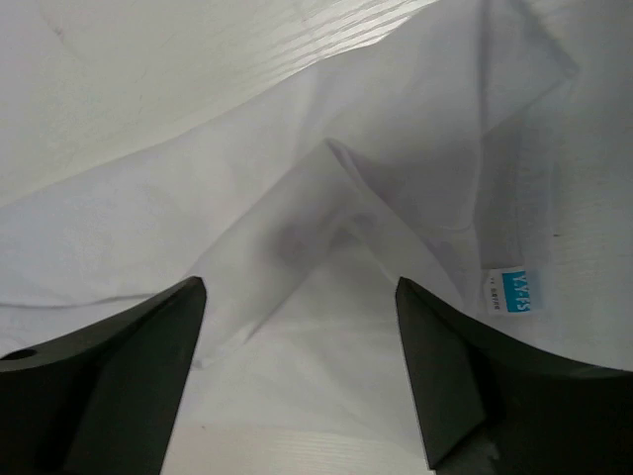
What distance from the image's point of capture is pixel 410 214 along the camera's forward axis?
0.594 ft

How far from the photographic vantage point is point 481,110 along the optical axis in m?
0.153

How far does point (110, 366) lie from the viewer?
0.080 metres

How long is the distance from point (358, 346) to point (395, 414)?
0.054 meters

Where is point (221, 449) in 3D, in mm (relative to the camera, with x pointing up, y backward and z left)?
(-178, -332, 83)

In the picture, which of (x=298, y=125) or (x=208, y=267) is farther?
(x=208, y=267)

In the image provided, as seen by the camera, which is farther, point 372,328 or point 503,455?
point 372,328

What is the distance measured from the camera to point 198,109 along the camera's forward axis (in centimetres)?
19.7

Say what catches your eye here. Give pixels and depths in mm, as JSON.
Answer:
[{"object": "small teal-and-white label", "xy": [516, 292], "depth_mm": 179}]

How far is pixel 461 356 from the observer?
0.084 m

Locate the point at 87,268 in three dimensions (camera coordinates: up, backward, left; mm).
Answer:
(-19, -286, 171)

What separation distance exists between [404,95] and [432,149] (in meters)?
0.026

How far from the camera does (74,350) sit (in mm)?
77

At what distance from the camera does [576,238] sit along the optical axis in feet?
0.526

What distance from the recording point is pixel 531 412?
57mm

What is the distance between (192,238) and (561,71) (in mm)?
200

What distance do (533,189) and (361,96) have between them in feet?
0.267

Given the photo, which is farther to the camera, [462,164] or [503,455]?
[462,164]
